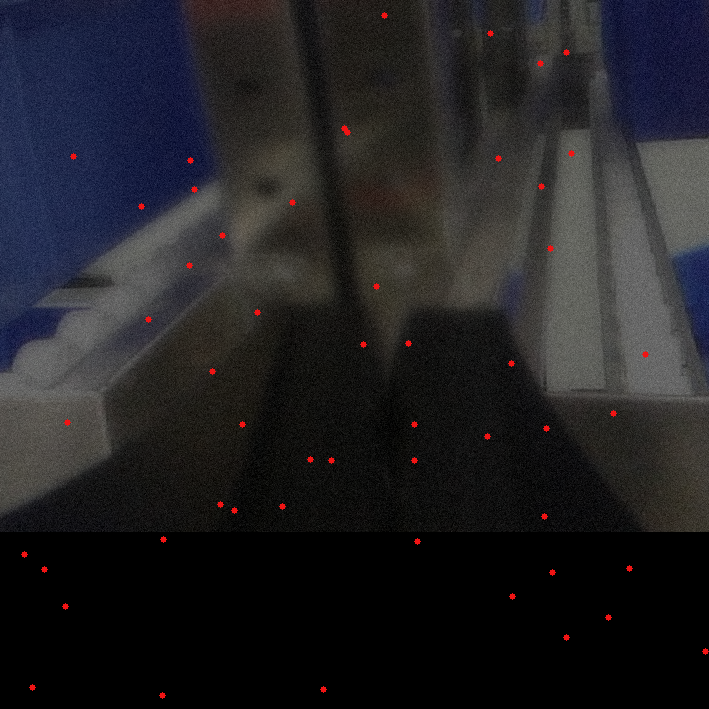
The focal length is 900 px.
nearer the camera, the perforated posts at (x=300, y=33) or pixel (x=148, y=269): perforated posts at (x=300, y=33)
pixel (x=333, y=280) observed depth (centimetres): 43.0
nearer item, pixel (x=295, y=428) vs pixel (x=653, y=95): pixel (x=295, y=428)
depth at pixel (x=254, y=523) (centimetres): 7.4
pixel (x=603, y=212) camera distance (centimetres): 53.3
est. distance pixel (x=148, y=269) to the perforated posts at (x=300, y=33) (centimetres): 17.4
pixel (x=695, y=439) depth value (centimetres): 28.9
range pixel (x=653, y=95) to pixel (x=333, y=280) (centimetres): 41.7
